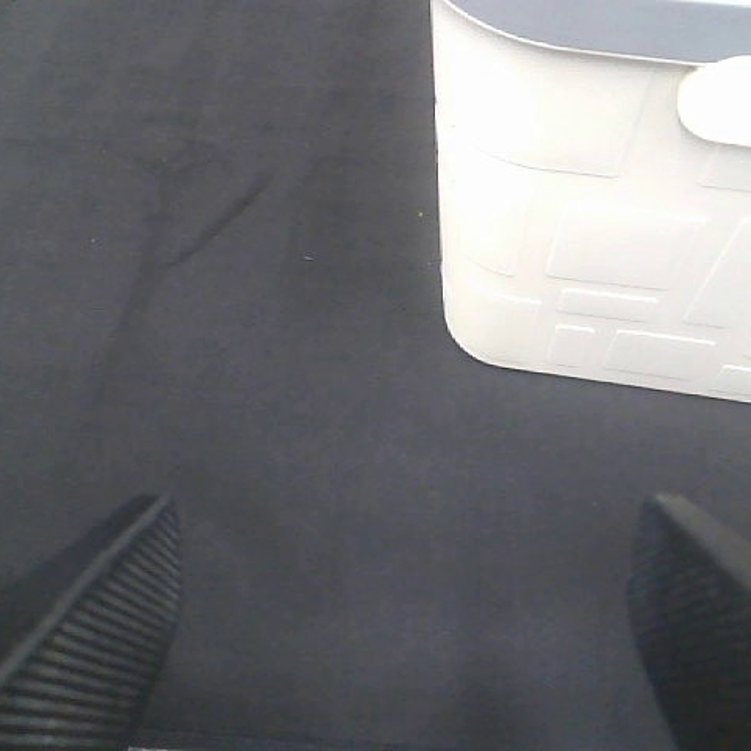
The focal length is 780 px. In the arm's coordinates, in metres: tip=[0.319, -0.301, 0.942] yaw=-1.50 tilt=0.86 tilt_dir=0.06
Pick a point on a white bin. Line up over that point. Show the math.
White bin: pixel (673, 235)
Where the gripper would land: (381, 685)
Gap right in the image ≈ 0.094 m
Gap up in the image ≈ 0.130 m
Image right, in the arm's axes = (cos(yaw), sin(yaw)) = (cos(-1.50), sin(-1.50)) = (0.071, -0.997)
Image up, in the arm's axes = (-sin(yaw), cos(yaw)) = (0.997, 0.071)
Move = gap right × image right + gap up × image up = 0.094 × (0.071, -0.997) + 0.130 × (0.997, 0.071) = (0.136, -0.084) m
Goal = tip + move = (0.319, -0.301) + (0.136, -0.084) = (0.455, -0.385) m
Distance to move = √(0.136² + (-0.084)²) = 0.160 m
Lined up to begin with (within 0.02 m)? 0.160 ≥ 0.02, so no
